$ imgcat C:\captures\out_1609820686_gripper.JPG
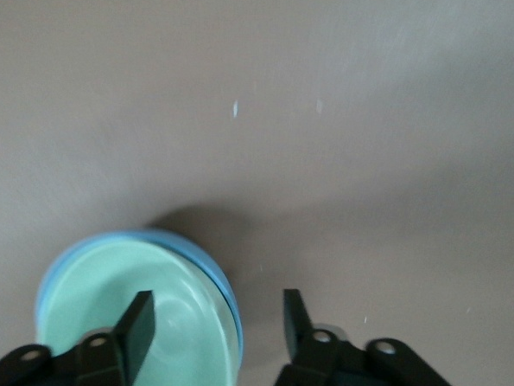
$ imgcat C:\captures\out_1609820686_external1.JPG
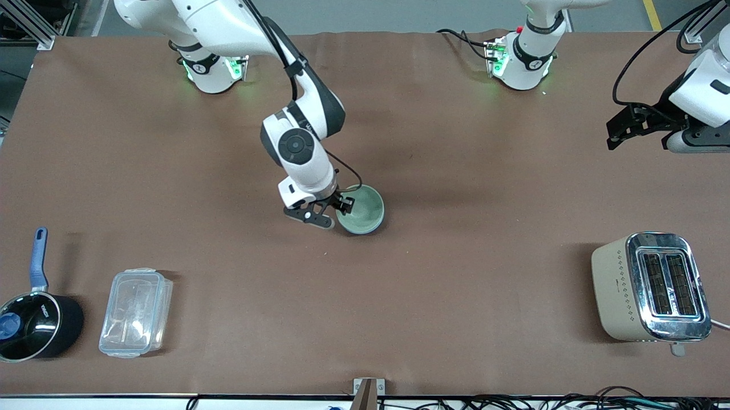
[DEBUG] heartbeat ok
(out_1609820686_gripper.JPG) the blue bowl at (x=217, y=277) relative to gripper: left by 0.1 in, up by 0.1 in, forward by 1.2 in
